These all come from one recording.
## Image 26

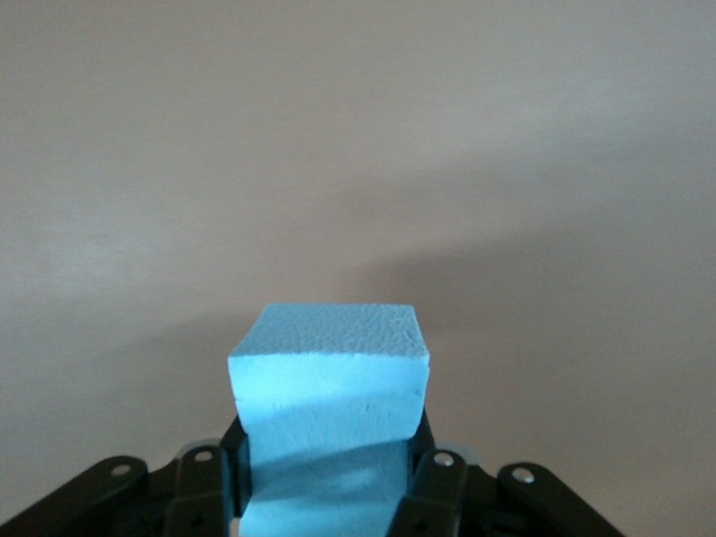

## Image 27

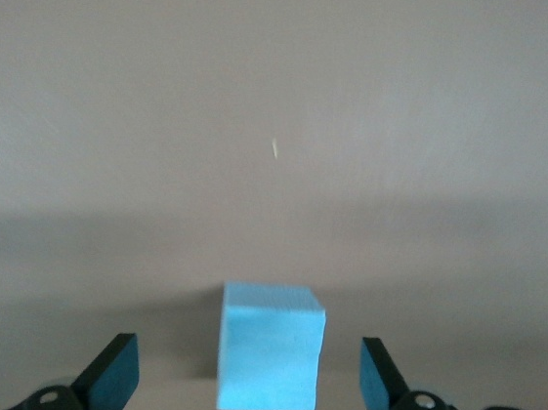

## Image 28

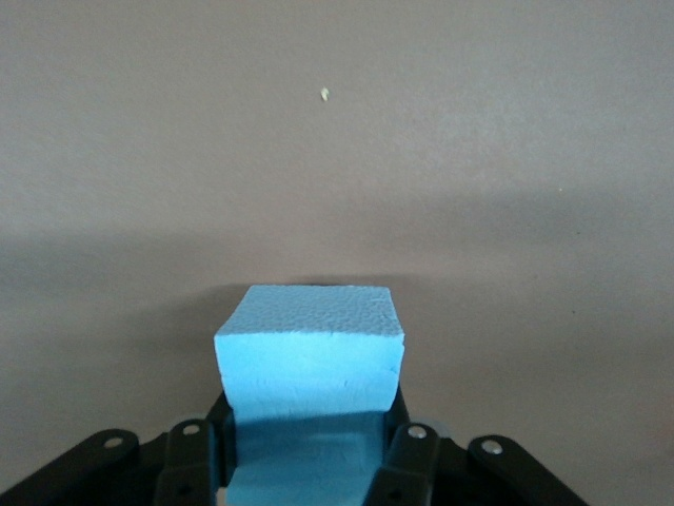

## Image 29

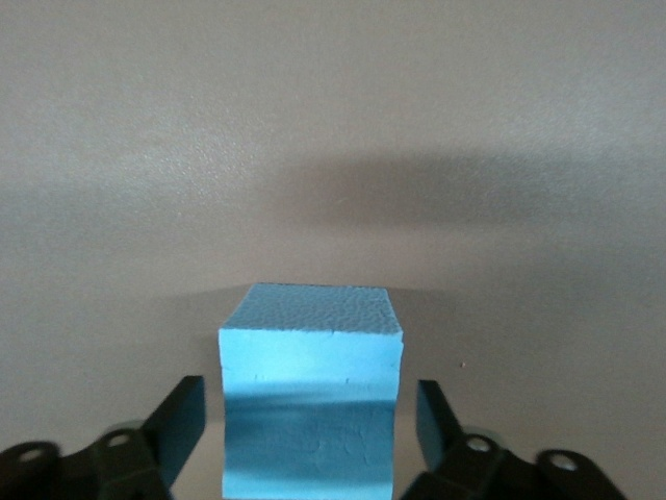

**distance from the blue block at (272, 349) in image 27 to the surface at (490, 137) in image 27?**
21.2 cm

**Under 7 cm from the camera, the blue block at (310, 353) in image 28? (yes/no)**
no

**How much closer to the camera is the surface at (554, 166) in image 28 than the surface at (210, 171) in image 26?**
6.5 cm

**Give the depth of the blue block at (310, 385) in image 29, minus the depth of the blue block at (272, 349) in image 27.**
-7.2 cm

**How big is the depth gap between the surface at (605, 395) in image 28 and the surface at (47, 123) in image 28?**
5.5 cm

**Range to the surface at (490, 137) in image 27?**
26.9 cm

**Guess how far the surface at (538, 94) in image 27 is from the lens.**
27.2 cm

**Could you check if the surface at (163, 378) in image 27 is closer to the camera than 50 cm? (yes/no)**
yes

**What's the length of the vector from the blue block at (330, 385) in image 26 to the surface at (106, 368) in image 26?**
23.2 cm

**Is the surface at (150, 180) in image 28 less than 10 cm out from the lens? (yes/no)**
no

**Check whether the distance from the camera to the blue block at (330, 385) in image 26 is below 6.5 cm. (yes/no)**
no

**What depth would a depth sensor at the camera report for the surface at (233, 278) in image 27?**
25.5 cm

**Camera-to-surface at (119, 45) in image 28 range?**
18.1 cm

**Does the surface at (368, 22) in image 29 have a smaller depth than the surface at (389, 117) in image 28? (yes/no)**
yes

